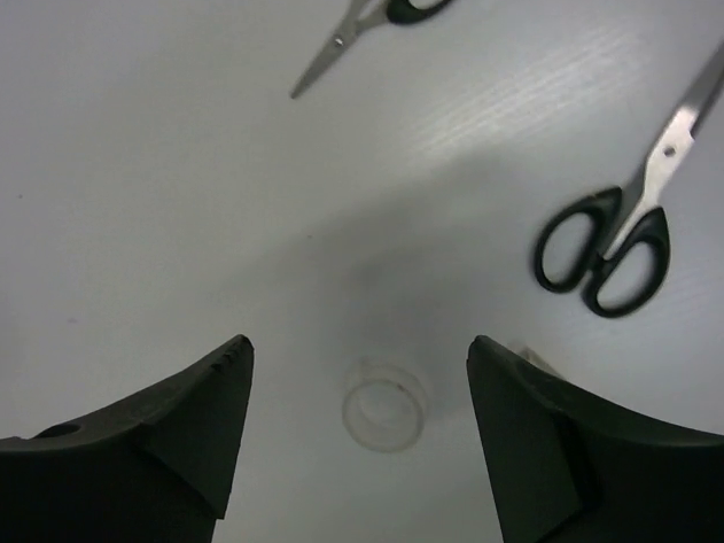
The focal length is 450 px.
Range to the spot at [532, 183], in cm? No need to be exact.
23cm.
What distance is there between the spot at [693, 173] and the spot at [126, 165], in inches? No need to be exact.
13in.
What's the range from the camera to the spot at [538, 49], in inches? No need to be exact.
9in.
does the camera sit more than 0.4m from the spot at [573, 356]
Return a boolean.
False
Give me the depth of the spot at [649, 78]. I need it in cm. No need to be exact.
21cm.
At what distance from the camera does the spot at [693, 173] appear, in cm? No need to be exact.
21cm.
